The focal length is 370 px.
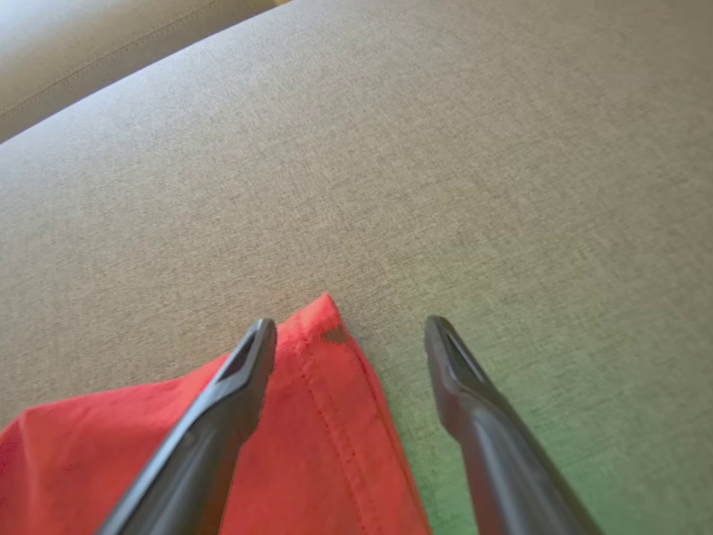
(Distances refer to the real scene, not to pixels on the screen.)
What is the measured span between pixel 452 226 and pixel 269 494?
112 mm

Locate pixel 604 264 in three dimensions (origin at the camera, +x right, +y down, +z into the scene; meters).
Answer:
(0.085, -0.001, 0.130)

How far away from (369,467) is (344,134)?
0.147 metres

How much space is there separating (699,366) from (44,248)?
0.909ft

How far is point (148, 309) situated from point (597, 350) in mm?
166

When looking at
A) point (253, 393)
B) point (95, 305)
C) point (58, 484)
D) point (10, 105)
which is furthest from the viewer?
point (10, 105)

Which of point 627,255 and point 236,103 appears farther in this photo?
point 236,103

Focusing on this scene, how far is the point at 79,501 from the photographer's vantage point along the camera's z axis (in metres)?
0.103

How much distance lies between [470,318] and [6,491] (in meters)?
0.165

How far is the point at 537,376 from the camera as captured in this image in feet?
0.378

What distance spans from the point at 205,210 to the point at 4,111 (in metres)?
0.472

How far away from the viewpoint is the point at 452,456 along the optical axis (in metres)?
0.107

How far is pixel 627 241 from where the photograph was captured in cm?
13.3

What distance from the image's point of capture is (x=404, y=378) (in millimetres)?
120

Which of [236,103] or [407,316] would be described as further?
[236,103]

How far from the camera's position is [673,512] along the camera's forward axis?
95 mm

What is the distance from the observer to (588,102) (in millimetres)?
171

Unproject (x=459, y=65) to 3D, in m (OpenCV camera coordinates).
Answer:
(0.053, -0.104, 0.200)

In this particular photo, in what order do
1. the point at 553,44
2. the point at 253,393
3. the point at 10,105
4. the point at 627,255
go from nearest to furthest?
the point at 253,393 < the point at 627,255 < the point at 553,44 < the point at 10,105

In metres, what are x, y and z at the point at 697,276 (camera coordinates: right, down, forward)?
(0.114, 0.003, 0.124)

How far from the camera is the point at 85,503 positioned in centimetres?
10.3

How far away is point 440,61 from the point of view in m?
0.205
